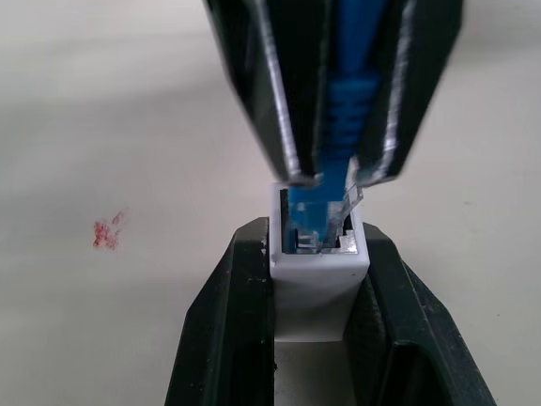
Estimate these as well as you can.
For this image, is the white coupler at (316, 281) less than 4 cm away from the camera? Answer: Nope
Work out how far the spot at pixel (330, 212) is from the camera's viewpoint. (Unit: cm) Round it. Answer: Maybe 6 cm.
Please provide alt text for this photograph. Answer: Dark gripper fingers hold a blue cable with a clear plug at the opening of a white block held between two dark jaws, above a pale surface.
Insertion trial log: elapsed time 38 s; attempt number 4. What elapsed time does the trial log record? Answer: 38 s
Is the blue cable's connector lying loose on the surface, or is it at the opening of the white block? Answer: The connector is at the opening of the white block, at least partly inserted.
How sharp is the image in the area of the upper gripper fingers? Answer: The upper gripper fingers appear soft and blurred.
